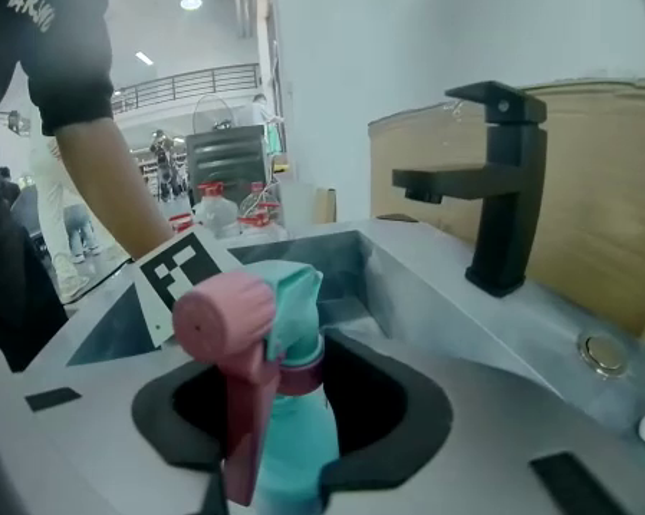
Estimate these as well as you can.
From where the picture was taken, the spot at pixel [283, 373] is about 3.7 inches away.
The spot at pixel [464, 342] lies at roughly 6.8 inches from the camera.
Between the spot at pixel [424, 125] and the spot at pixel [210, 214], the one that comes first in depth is the spot at pixel [424, 125].
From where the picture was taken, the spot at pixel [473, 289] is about 7.8 inches away.
